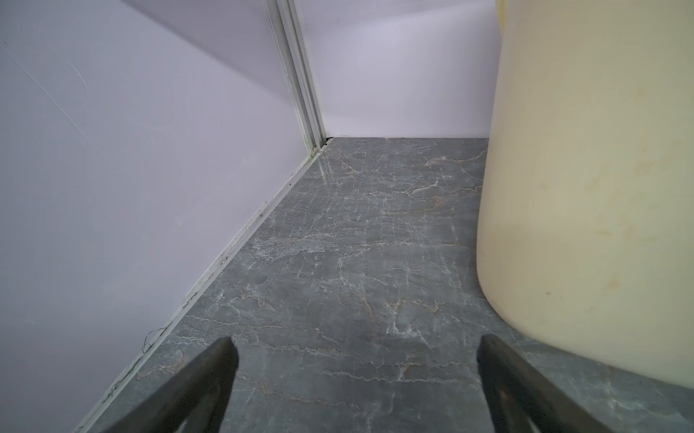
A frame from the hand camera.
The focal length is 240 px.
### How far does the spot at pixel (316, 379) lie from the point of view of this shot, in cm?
approximately 18.5cm

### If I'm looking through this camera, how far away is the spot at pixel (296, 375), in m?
approximately 0.189m

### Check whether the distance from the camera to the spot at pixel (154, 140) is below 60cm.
yes

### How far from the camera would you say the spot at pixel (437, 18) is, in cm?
approximately 34.6cm

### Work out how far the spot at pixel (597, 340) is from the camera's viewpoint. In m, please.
approximately 0.137m

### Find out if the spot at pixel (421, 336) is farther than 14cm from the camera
yes

